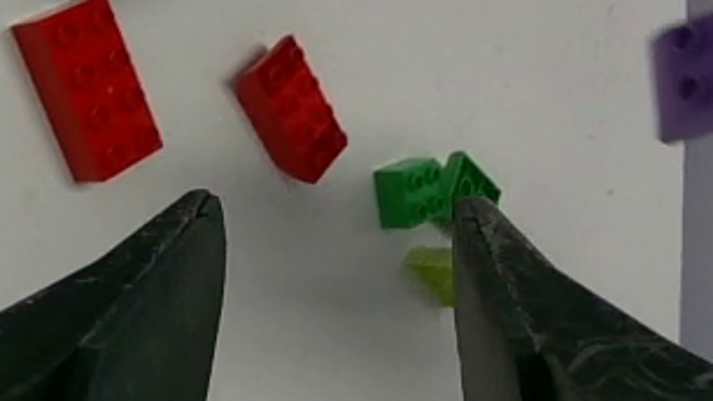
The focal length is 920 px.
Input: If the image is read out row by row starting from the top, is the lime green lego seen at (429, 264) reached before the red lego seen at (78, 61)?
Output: No.
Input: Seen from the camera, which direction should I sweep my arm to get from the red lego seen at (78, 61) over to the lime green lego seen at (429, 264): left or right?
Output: Right.
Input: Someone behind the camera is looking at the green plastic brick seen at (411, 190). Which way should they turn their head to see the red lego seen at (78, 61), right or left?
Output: Left.
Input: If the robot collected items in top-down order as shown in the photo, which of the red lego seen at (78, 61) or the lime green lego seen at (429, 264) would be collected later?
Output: The lime green lego.
